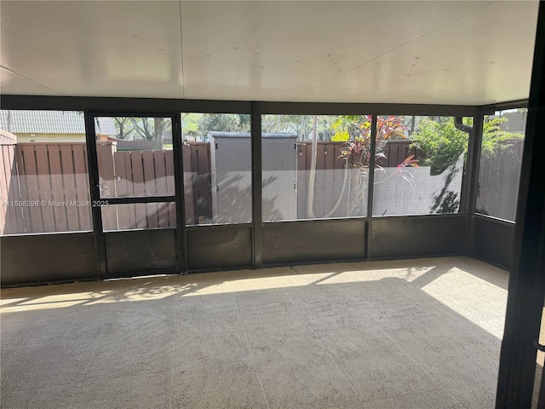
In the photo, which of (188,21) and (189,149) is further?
(189,149)

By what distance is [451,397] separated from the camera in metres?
2.08

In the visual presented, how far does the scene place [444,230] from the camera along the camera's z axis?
4859 millimetres

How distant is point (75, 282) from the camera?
3.93 metres

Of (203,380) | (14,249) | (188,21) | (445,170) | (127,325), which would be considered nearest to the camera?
(188,21)

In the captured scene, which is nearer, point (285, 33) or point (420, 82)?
point (285, 33)

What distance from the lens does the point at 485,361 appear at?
7.94 ft

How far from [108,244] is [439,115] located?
4.60 metres

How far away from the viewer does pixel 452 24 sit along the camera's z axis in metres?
1.60

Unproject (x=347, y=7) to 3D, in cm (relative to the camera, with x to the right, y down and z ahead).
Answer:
(31, -82, 139)

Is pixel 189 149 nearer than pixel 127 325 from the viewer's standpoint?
No

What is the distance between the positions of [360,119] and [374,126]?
0.20m

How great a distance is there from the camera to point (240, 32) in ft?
5.51

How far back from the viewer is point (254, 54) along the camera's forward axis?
2043mm

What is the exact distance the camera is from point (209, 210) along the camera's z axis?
4.21m

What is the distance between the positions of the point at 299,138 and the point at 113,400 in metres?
3.36

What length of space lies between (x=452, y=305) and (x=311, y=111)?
2.68 meters

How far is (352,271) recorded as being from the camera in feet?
14.1

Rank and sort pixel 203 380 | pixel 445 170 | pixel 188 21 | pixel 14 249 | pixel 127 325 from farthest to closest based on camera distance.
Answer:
1. pixel 445 170
2. pixel 14 249
3. pixel 127 325
4. pixel 203 380
5. pixel 188 21

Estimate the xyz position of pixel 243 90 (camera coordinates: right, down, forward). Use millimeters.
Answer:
(-284, -1132, 3352)

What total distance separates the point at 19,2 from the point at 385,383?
276cm

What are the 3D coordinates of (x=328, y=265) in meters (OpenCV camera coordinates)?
(0.75, 0.81, 4.50)

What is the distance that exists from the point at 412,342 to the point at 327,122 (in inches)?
111
